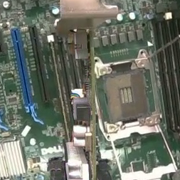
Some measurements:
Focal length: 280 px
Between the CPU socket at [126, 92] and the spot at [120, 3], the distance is 4.1 inches.
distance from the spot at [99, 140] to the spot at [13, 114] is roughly 4.2 inches
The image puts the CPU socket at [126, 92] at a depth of 13.5 inches.
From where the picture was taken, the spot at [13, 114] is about 12.9 inches away.
